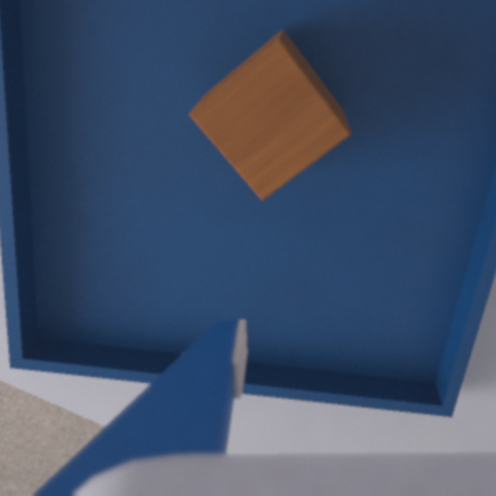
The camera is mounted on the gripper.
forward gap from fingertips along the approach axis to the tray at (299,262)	6.6 in
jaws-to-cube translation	1.4 in left, 1.0 in up, 4.7 in forward
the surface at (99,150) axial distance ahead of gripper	6.6 in
